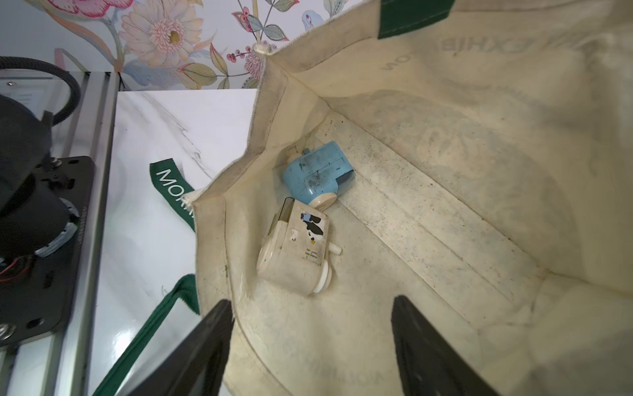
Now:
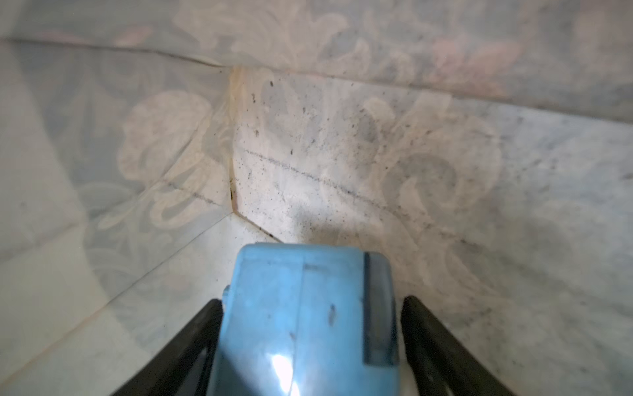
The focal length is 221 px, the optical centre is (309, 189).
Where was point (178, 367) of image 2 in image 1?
on the gripper
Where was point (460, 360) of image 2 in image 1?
on the gripper
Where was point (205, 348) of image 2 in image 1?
on the gripper
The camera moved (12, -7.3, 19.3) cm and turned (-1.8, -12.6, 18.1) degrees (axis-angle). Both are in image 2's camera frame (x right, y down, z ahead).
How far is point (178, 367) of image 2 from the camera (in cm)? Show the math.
In image 1: it moves with the camera, so can't triangulate
Depth by eye ≈ 6.6 cm
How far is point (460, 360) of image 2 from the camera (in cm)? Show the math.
In image 1: it moves with the camera, so can't triangulate
Depth by eye ≈ 6.3 cm
